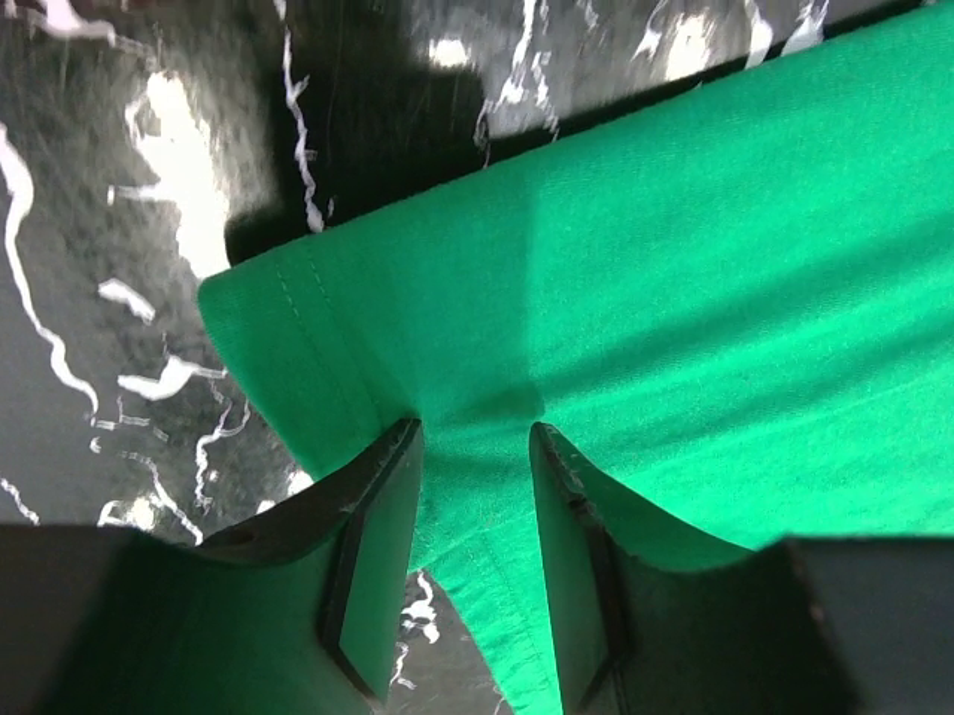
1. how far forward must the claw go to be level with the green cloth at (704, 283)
Approximately 2.3 cm
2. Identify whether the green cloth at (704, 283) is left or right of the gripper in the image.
Right
